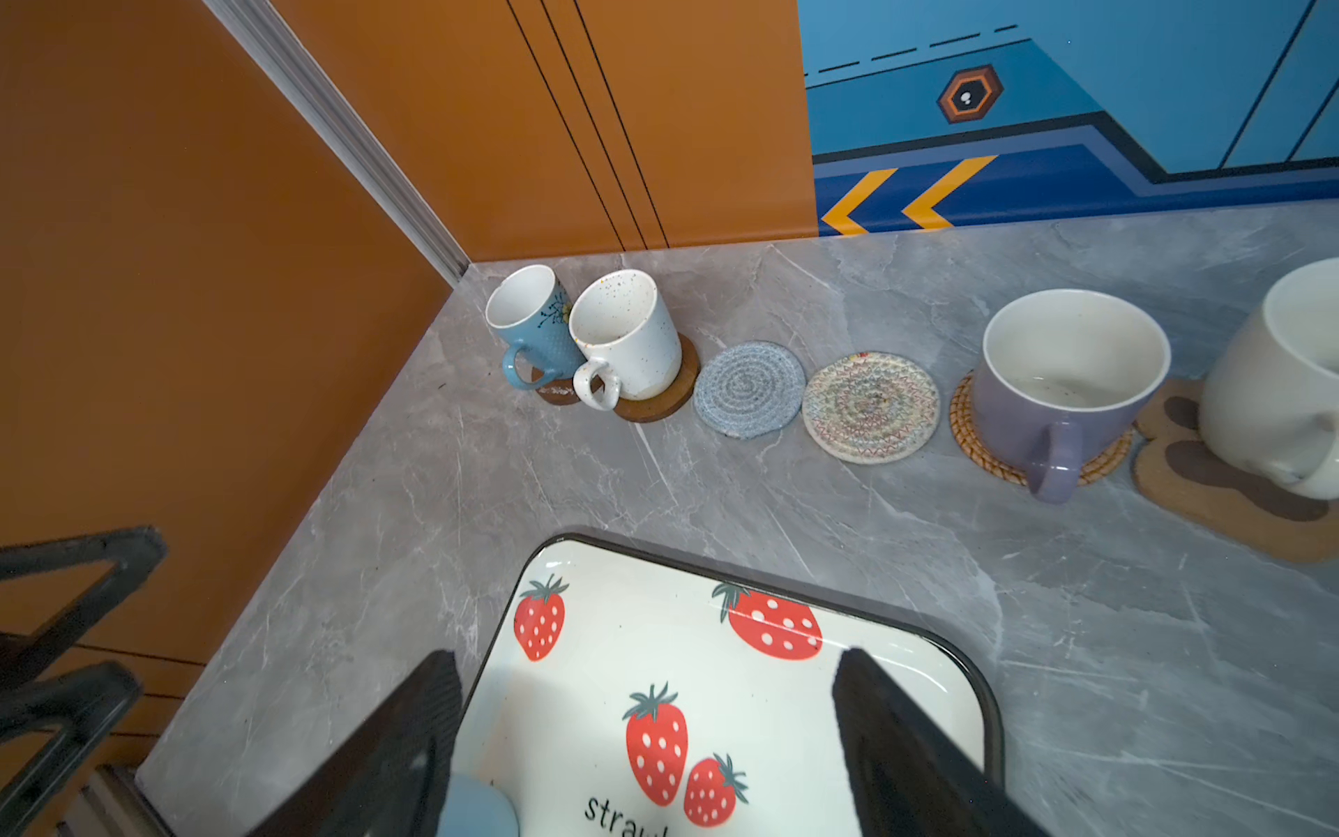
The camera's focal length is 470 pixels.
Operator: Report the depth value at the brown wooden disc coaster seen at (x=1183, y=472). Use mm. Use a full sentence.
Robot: The distance from the camera to the brown wooden disc coaster seen at (x=1183, y=472) is 300 millimetres.
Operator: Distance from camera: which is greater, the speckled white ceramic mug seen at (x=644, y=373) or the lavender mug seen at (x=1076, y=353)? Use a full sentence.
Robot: Of the speckled white ceramic mug seen at (x=644, y=373) and the lavender mug seen at (x=1076, y=353), the one with the larger depth is the speckled white ceramic mug.
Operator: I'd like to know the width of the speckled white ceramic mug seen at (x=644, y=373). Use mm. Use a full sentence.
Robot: The real-world width of the speckled white ceramic mug seen at (x=644, y=373) is close to 85 millimetres.
